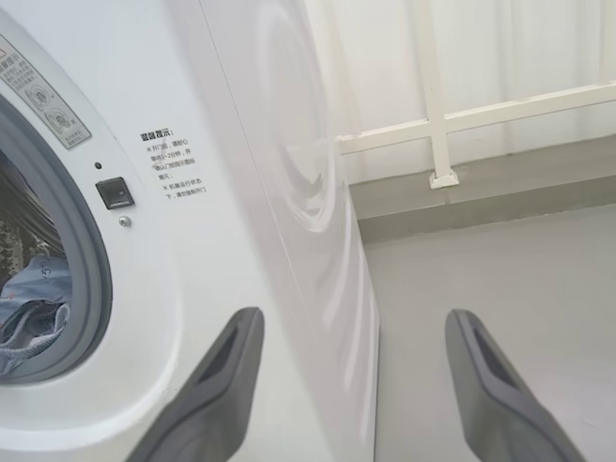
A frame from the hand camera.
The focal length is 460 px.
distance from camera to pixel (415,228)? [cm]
roughly 118.7 centimetres
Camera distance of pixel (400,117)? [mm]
roughly 1257 millimetres
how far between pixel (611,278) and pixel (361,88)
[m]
roughly 0.755 metres
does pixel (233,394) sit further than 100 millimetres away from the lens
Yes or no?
no
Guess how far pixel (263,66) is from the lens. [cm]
roughly 41.5 centimetres
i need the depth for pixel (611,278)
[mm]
roughly 813 millimetres
